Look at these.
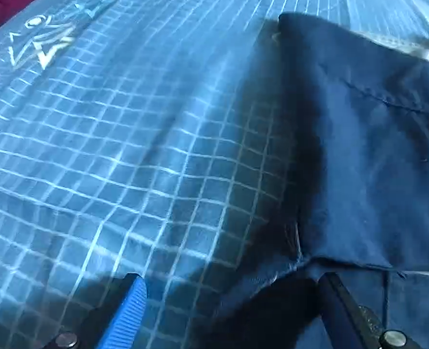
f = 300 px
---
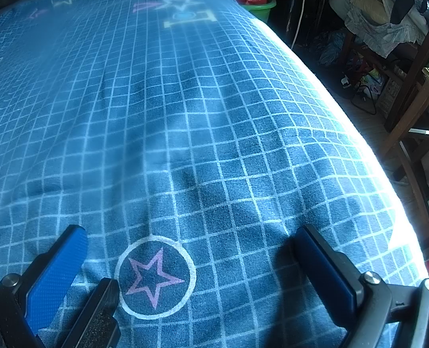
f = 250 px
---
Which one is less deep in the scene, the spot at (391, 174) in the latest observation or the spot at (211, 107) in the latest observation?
spot at (211, 107) in the latest observation

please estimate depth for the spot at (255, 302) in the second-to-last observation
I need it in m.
0.112

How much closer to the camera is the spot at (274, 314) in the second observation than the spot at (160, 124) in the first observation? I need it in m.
0.056

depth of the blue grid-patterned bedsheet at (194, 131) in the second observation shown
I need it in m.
0.181

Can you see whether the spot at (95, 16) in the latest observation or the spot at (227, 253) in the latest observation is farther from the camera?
spot at (95, 16) in the latest observation

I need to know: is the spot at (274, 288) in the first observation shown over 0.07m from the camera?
yes

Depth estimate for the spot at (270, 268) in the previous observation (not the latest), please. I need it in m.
0.116

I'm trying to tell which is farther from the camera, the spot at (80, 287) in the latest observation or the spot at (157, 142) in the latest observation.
spot at (157, 142) in the latest observation

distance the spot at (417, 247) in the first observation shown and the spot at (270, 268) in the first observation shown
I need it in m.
0.076

